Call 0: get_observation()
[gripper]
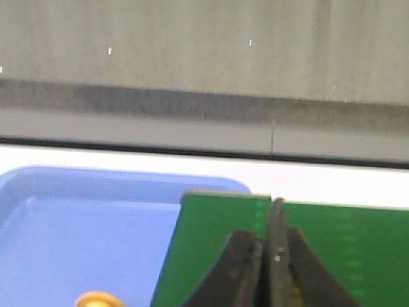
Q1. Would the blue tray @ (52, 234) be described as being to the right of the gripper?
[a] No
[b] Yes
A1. a

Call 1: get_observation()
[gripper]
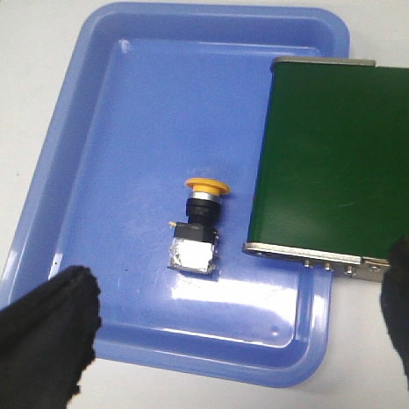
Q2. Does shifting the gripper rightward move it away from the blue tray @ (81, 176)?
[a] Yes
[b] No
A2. a

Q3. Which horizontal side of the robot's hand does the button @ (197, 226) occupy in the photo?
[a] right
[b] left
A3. b

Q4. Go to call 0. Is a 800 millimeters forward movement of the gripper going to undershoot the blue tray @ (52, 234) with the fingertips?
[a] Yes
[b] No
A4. b

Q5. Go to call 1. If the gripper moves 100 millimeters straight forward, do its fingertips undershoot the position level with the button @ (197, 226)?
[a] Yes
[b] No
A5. a

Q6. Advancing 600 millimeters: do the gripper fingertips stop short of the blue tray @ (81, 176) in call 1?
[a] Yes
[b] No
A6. b

